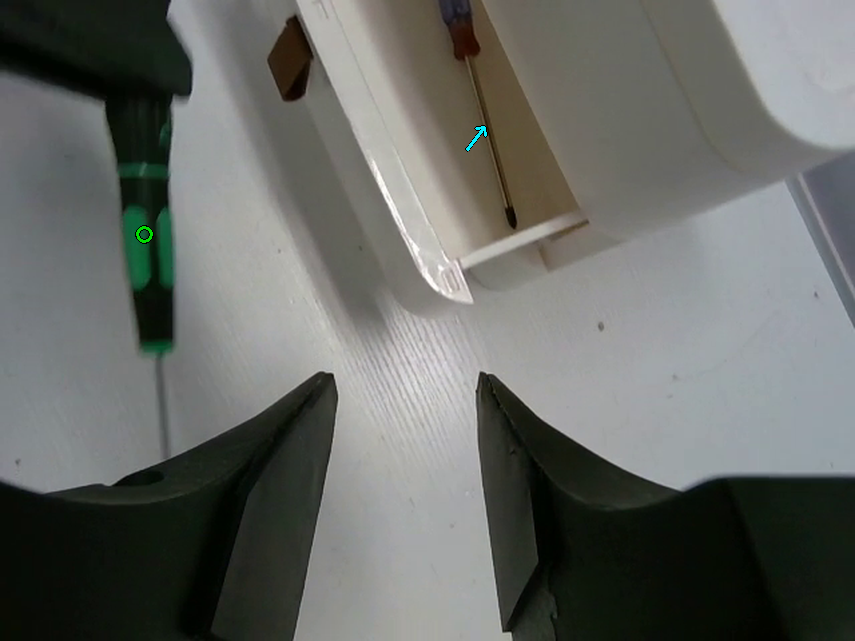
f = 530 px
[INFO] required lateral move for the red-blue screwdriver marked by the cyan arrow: Right
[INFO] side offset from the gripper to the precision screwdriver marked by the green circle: Left by 7.1 centimetres
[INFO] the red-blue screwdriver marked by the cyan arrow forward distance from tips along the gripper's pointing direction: 18.6 centimetres
